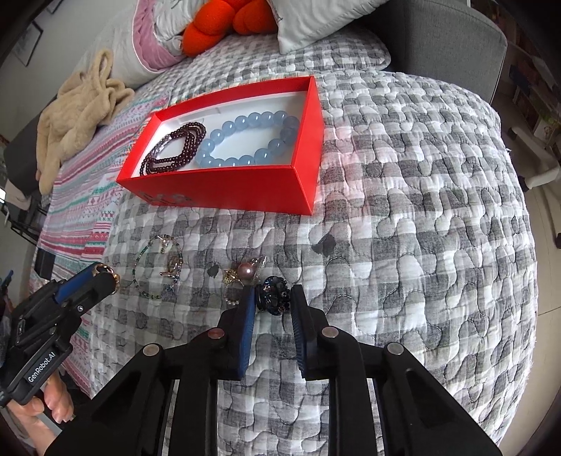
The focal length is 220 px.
Tell me the distance from the viewpoint to the pink pearl at pixel [247, 270].

Looks like 5.8 in.

From the camera, how far is the dark blue ornament at pixel [273, 294]?

5.0 in or so.

Point [184, 177] — depth?

Its depth is about 5.3 in.

What distance separates the pink pearl at pixel [247, 270] from the dark blue ornament at pixel [273, 294]?

1.2 in or so.

